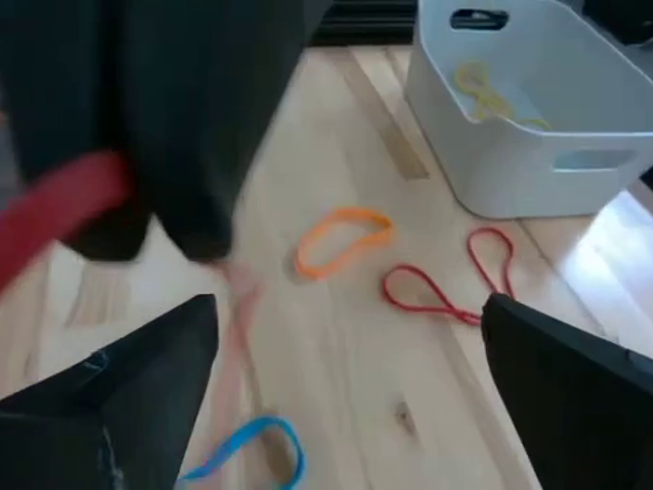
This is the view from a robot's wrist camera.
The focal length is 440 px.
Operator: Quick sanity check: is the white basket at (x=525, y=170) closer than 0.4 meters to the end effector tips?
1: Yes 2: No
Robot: 1
